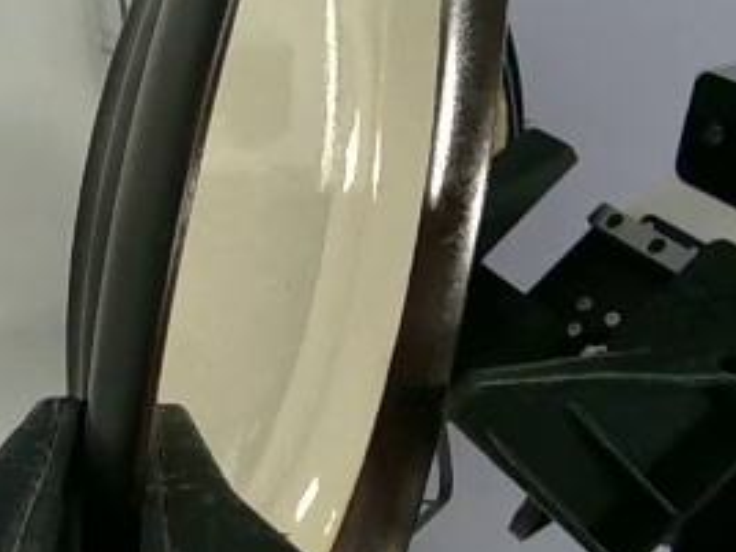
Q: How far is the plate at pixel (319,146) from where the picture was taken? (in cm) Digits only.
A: 22.4
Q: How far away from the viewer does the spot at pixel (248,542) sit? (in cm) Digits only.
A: 9.1
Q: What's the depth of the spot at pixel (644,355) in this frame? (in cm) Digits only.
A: 29.8
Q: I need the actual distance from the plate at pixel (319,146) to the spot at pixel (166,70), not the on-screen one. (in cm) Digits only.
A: 11.0
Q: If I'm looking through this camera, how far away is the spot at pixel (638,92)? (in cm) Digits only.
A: 87.4
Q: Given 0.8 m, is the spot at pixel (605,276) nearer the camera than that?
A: yes
